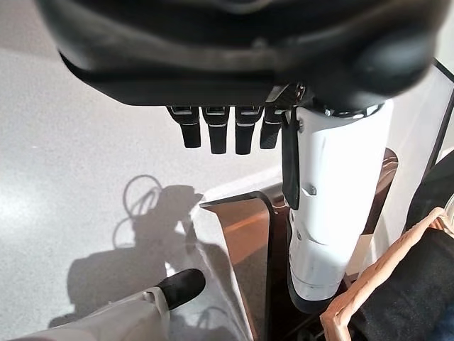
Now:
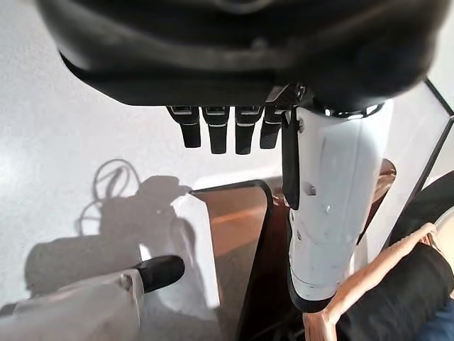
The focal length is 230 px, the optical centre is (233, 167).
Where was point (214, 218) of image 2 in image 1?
[227, 227]
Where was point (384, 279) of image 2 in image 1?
[394, 272]
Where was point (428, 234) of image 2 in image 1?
[438, 218]
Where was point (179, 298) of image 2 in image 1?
[205, 309]
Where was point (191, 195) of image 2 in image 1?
[203, 208]
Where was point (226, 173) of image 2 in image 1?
[233, 181]
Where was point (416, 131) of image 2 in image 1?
[421, 105]
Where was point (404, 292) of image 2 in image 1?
[418, 281]
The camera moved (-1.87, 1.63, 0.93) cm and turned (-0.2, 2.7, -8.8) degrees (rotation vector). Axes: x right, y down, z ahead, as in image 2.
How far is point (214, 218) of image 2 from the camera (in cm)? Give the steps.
In image 1: (227, 227)
Lens distortion: small
Corrected for the turn = (227, 227) rotated by (0.2, -2.7, 8.8) degrees = (207, 224)
Disparity in x = 207 − 214 = -7 px, too small to triangulate
Estimated depth ≈ 59.0 cm
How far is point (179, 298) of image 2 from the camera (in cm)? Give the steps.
In image 1: (205, 309)
Lens distortion: small
Corrected for the turn = (205, 309) rotated by (0.2, -2.7, 8.8) degrees = (172, 302)
Disparity in x = 172 − 179 = -7 px, too small to triangulate
Estimated depth ≈ 50.6 cm
